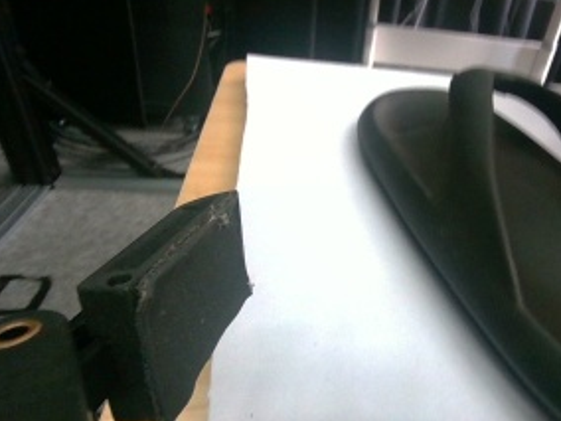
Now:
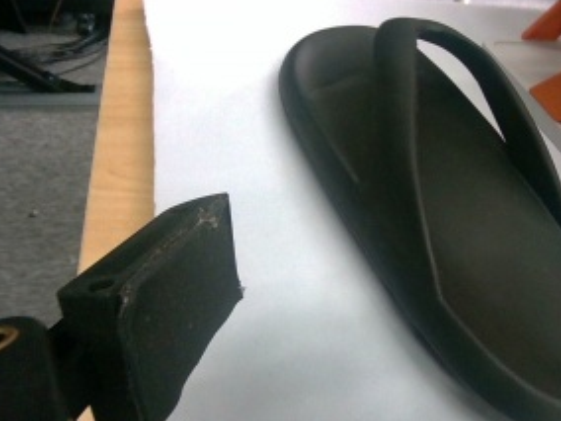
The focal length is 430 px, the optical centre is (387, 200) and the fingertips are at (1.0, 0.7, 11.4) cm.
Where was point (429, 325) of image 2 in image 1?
[507, 334]
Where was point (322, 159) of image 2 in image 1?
[397, 183]
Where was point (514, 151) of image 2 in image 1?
out of view
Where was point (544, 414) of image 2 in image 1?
out of view
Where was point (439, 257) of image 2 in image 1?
[520, 267]
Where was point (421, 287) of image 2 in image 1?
[498, 290]
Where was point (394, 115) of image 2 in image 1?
[469, 136]
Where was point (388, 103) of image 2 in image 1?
[462, 127]
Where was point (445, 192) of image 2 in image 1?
[524, 222]
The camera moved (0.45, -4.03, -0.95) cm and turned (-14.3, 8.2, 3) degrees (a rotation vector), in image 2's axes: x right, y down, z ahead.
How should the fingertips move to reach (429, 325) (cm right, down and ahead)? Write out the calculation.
Match in image 1: (507, 334)
Lens distortion: small
Corrected for the turn = (507, 334) rotated by (14.3, -8.2, -3) degrees = (443, 216)
Shift in y = 216 - 325 = -109 px
Pixels from centre = 216 - 200 = 16 px
Depth = (focal length × move down - pixels from centre × move ahead) / shift = (430 × (-4.03) - 16 × (-0.95)) / (-109) = (-1732.9 - (-15.2)) / (-109) = -1717.7 / (-109) = 15.8 cm
Right of the camera = (x - centre x) × depth / focal length = (429 - 387) × 15.8 / 430 = 1.5 cm
Down from the camera = (y - centre y) × depth / focal length = (325 - 200) × 15.8 / 430 = 4.6 cm
Offset = (right, down, depth) - fingertips = (1.5, 4.6, 15.8) - (1.0, 0.7, 11.4) = (0.5, 3.9, 4.4) cm
Would closing now pinch that exact spot? no
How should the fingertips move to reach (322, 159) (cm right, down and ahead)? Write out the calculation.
Match in image 1: (397, 183)
Lens distortion: small
Corrected for the turn = (397, 183) rotated by (14.3, -8.2, -3) degrees = (330, 73)
Shift in y = 73 - 159 = -86 px
Pixels from centre = 73 - 200 = -127 px
Depth = (focal length × move down - pixels from centre × move ahead) / shift = (430 × (-4.03) - (-127) × (-0.95)) / (-86) = (-1732.9 - 120.65) / (-86) = -1853.55 / (-86) = 21.6 cm
Right of the camera = (x - centre x) × depth / focal length = (322 - 387) × 21.6 / 430 = -3.3 cm
Down from the camera = (y - centre y) × depth / focal length = (159 - 200) × 21.6 / 430 = -2.1 cm
Offset = (right, down, depth) - fingertips = (-3.3, -2.1, 21.6) - (1.0, 0.7, 11.4) = (-4.3, -2.8, 10.2) cm
Would closing now pinch that exact spot? no
